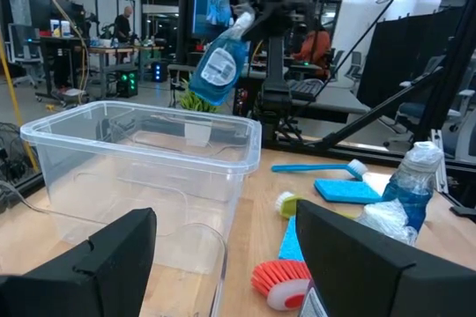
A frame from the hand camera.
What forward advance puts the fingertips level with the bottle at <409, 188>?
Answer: 18.4 cm
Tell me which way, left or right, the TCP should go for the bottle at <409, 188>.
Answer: Right
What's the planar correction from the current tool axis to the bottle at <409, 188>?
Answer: 22.0 cm to the right, 7.8 cm down
